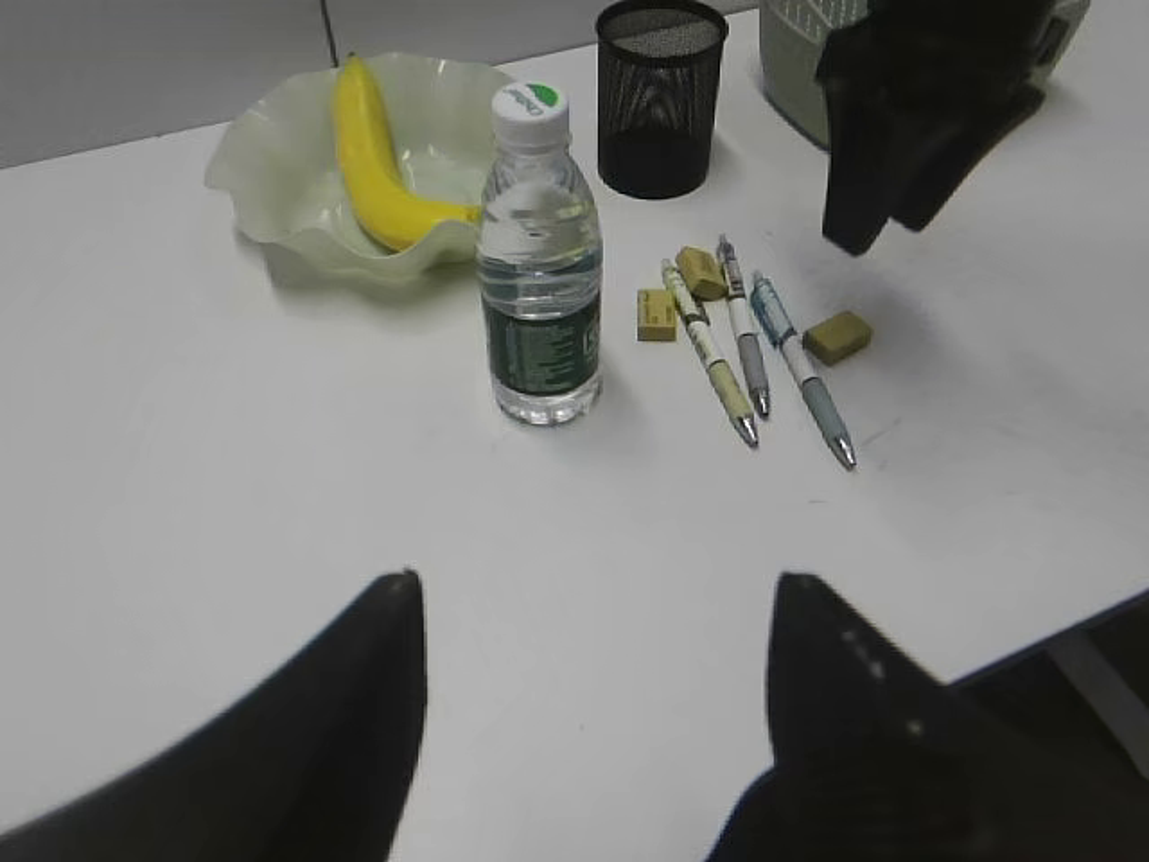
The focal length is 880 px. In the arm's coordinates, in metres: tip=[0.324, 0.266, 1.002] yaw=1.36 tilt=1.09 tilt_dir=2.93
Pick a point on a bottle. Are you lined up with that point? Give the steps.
Bottle: at (541, 243)
Where the gripper would land, going straight down: below the picture
Gap right in the picture: about -0.019 m
Gap up in the picture: about 0.241 m
Picture right, in the arm's axes = (cos(yaw), sin(yaw)) = (cos(1.36), sin(1.36)) = (0.209, 0.978)
Picture up, in the arm's axes = (-sin(yaw), cos(yaw)) = (-0.978, 0.209)
Move = gap right * picture right + gap up * picture up = -0.019 * (0.209, 0.978) + 0.241 * (-0.978, 0.209) = (-0.240, 0.032) m
New position = tip + move = (0.324, 0.266) + (-0.240, 0.032) = (0.084, 0.298) m
Distance to move = sqrt((-0.240)^2 + 0.032^2) = 0.242 m
Lined up (within 0.02 m)? 0.242 >= 0.02, so no
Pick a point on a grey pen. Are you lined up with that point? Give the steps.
Grey pen: at (763, 297)
Where the gripper would land, going straight down: below the picture
Gap right in the picture: about 0.103 m
Gap up in the picture: about 0.329 m
Picture right, in the arm's axes = (cos(yaw), sin(yaw)) = (cos(1.36), sin(1.36)) = (0.209, 0.978)
Picture up, in the arm's axes = (-sin(yaw), cos(yaw)) = (-0.978, 0.209)
Move = gap right * picture right + gap up * picture up = 0.103 * (0.209, 0.978) + 0.329 * (-0.978, 0.209) = (-0.300, 0.169) m
New position = tip + move = (0.324, 0.266) + (-0.300, 0.169) = (0.024, 0.435) m
Distance to move = sqrt((-0.300)^2 + 0.169^2) = 0.344 m
Lined up (within 0.02 m)? 0.344 >= 0.02, so no
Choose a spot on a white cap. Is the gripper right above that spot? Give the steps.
White cap: at (528, 112)
Where the gripper would land, going straight down: below the picture
Gap right in the picture: about -0.023 m
Gap up in the picture: about 0.256 m
Picture right, in the arm's axes = (cos(yaw), sin(yaw)) = (cos(1.36), sin(1.36)) = (0.209, 0.978)
Picture up, in the arm's axes = (-sin(yaw), cos(yaw)) = (-0.978, 0.209)
Move = gap right * picture right + gap up * picture up = -0.023 * (0.209, 0.978) + 0.256 * (-0.978, 0.209) = (-0.255, 0.031) m
New position = tip + move = (0.324, 0.266) + (-0.255, 0.031) = (0.069, 0.297) m
Distance to move = sqrt((-0.255)^2 + 0.031^2) = 0.257 m
Lined up (within 0.02 m)? 0.257 >= 0.02, so no
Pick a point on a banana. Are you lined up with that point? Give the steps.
Banana: at (397, 216)
Where the gripper would land, going straight down: below the picture
Gap right in the picture: about -0.110 m
Gap up in the picture: about 0.372 m
Picture right, in the arm's axes = (cos(yaw), sin(yaw)) = (cos(1.36), sin(1.36)) = (0.209, 0.978)
Picture up, in the arm's axes = (-sin(yaw), cos(yaw)) = (-0.978, 0.209)
Move = gap right * picture right + gap up * picture up = -0.110 * (0.209, 0.978) + 0.372 * (-0.978, 0.209) = (-0.387, -0.030) m
New position = tip + move = (0.324, 0.266) + (-0.387, -0.030) = (-0.063, 0.236) m
Distance to move = sqrt((-0.387)^2 + (-0.030)^2) = 0.388 m
Lined up (within 0.02 m)? 0.388 >= 0.02, so no
